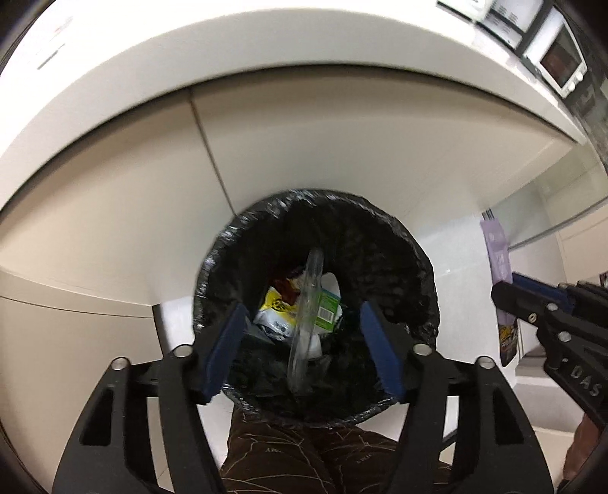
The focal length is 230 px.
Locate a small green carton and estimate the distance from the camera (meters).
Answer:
(327, 308), 0.422 meters

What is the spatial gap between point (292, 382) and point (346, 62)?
1.187 feet

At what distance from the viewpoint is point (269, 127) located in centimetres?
17.2

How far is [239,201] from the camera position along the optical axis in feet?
0.887

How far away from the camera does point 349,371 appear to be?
30.9 cm

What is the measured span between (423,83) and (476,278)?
116.9cm

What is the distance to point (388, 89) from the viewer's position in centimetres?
15.5

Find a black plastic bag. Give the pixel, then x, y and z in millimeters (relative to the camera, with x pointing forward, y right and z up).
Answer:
(399,243), at (272, 121, 8)

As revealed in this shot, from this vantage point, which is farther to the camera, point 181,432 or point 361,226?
point 361,226

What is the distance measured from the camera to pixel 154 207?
8.49 inches

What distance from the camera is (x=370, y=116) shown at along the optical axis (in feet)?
0.608

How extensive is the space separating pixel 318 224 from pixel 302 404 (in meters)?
0.236

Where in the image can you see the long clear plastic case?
(306, 315)

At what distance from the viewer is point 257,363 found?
300 mm

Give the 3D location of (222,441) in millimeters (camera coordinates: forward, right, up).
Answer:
(687, -333, -798)

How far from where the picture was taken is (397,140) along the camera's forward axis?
23.2 centimetres

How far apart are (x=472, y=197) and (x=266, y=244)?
673mm

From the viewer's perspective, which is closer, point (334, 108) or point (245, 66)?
point (245, 66)

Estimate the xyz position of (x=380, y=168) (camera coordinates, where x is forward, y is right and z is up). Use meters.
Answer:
(0.290, 0.106, 0.109)

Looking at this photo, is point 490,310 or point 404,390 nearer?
point 404,390
